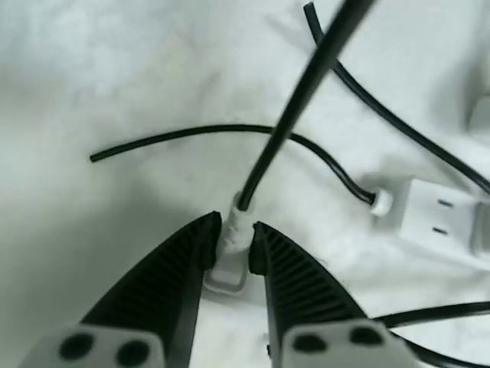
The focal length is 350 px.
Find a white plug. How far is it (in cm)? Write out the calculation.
Location: (436, 218)
Endpoints: (431, 255), (449, 188)
Size in pixels = sqrt((449 - 431)^2 + (255 - 188)^2) = 69 px
Real size ≈ 3.0 cm
Distance = focal length * real size / size in pixels = 350 * 3.0 / 69 = 15.2 cm
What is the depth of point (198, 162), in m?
0.162
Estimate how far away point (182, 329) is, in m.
0.088
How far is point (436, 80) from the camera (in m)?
0.180
